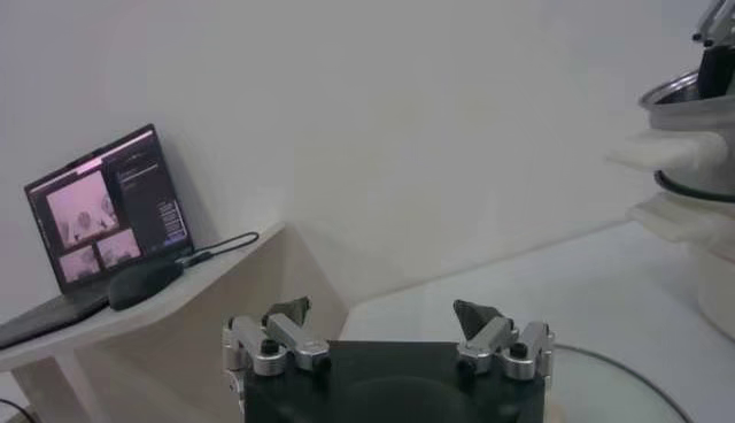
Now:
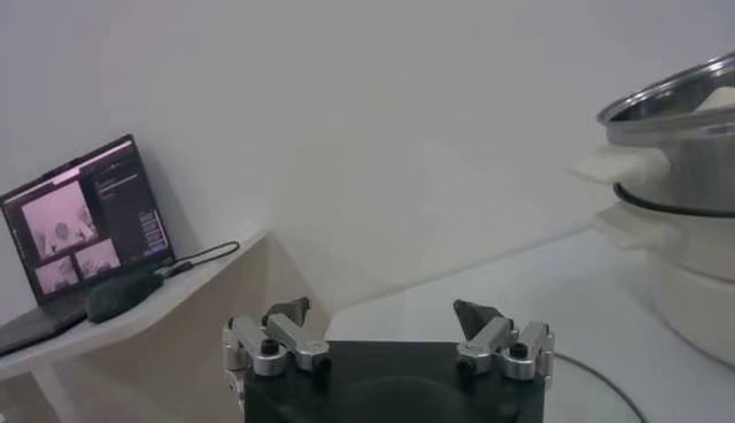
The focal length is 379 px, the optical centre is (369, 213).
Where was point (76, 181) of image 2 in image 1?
[98, 171]
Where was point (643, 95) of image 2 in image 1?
[689, 80]
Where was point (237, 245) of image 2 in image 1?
[256, 236]
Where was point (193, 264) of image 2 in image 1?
[212, 254]
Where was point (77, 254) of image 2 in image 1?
[99, 243]
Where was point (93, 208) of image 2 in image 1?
[115, 198]
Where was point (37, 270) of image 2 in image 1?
[60, 259]
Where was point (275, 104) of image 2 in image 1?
[295, 93]
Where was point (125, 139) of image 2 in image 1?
[147, 129]
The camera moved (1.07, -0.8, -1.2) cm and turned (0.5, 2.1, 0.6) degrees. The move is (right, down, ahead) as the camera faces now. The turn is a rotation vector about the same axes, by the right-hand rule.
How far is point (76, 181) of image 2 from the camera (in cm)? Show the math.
Same point in image 1: (98, 171)
Lens distortion: small
Without the rotation = (98, 171) rotated by (-0.5, -2.1, -0.6) degrees = (76, 176)
Disparity in y = 176 − 181 = -5 px, too small to triangulate
Depth ≈ 73.4 cm
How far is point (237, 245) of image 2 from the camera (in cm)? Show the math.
Same point in image 1: (256, 236)
Lens distortion: small
Without the rotation = (256, 236) rotated by (-0.5, -2.1, -0.6) degrees = (241, 241)
Disparity in x = 241 − 237 = 4 px, too small to triangulate
Depth ≈ 58.4 cm
